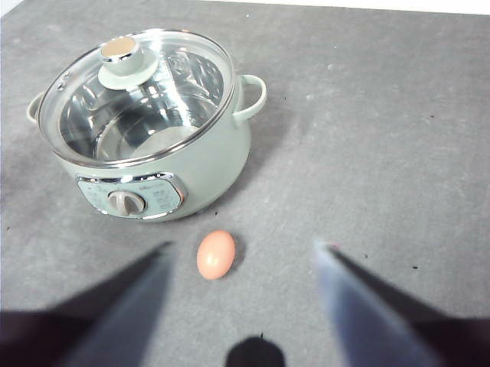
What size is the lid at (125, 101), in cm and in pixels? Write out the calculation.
Actual size ≈ 23.7 cm
Endpoints: (39, 124), (233, 73)
Size in the image = √((233 − 39)² + (124 − 73)²) = 201 px
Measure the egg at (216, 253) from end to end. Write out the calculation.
Actual size ≈ 5.4 cm
Endpoints: (216, 231), (216, 278)
Size in the image = 278 − 231 = 47 px
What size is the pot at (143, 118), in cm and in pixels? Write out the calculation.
Actual size ≈ 21.4 cm
Endpoints: (74, 180), (232, 68)
Size in the image = √((232 − 74)² + (180 − 68)²) = 194 px
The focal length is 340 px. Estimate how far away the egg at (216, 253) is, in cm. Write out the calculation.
Distance = focal length × actual size / size in the image = 340 × 5.4 / 47 = 39.1 cm
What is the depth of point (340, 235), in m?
0.420
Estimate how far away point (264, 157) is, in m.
0.504
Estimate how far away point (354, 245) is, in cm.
41.0
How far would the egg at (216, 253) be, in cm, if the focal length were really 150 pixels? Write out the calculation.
Distance = focal length × actual size / size in the image = 150 × 5.4 / 47 = 17.2 cm
